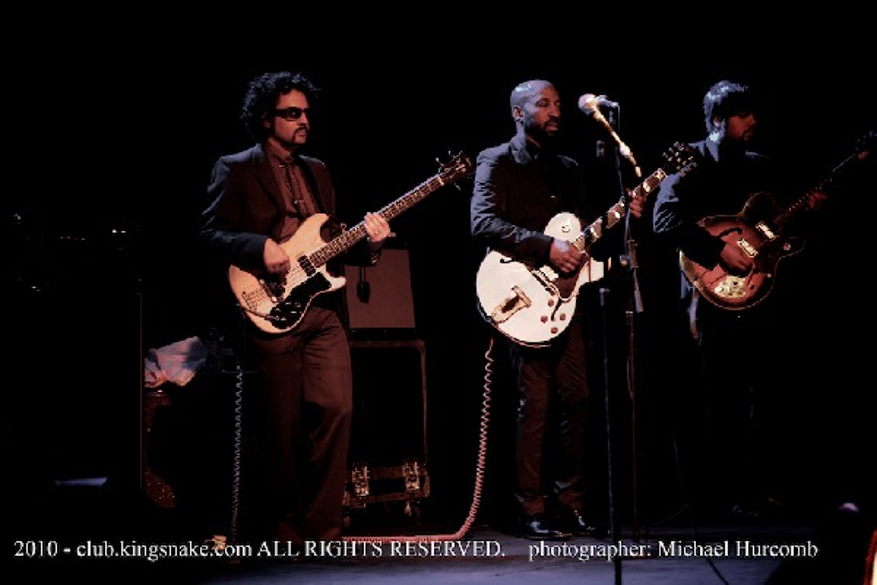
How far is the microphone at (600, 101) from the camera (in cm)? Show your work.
Edges: (577, 105), (617, 102)
Physical span across the view ≈ 15.2 cm
Span in pixels = √((617 - 577)² + (105 - 102)²) = 40 px
Focal length ≈ 1070 px
Distance = focal length × physical span / span in pixels = 1070 × 15.2 / 40 = 406.6 cm
